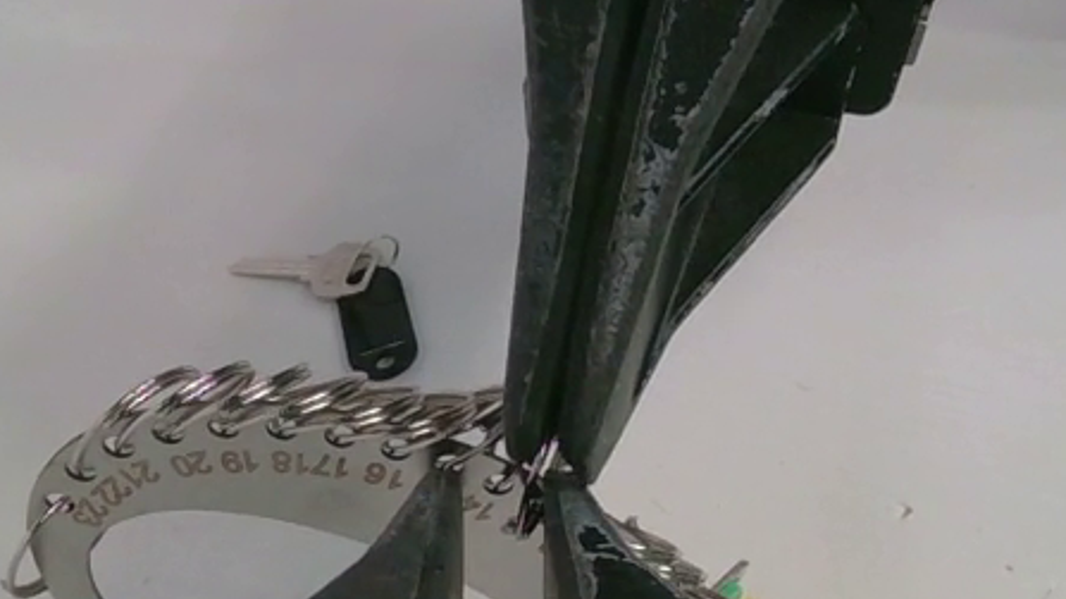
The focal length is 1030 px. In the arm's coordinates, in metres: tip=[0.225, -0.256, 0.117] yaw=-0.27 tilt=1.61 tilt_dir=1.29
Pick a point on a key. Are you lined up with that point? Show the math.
Key: at (335, 273)
Spot straight below the gripper: (501, 495)
Error right in the image ≈ -0.071 m
Error up in the image ≈ 0.170 m
Image right, in the arm's axes = (cos(yaw), sin(yaw)) = (cos(-0.27), sin(-0.27)) = (0.964, -0.267)
Image up, in the arm's axes = (-sin(yaw), cos(yaw)) = (0.267, 0.964)
Move = error right * image right + error up * image up = -0.071 * (0.964, -0.267) + 0.170 * (0.267, 0.964) = (-0.023, 0.183) m
Target = tip + move = (0.225, -0.256) + (-0.023, 0.183) = (0.202, -0.073) m
Distance to move = sqrt((-0.023)^2 + 0.183^2) = 0.184 m
Lined up (within 0.02 m)? 0.184 >= 0.02, so no
